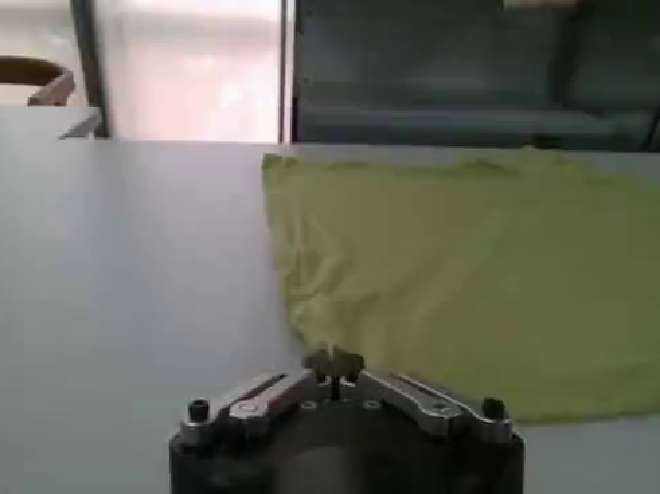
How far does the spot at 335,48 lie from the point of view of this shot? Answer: 141.7 centimetres
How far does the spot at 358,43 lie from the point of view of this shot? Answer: 142.0 centimetres
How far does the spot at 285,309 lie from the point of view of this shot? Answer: 28.7 centimetres
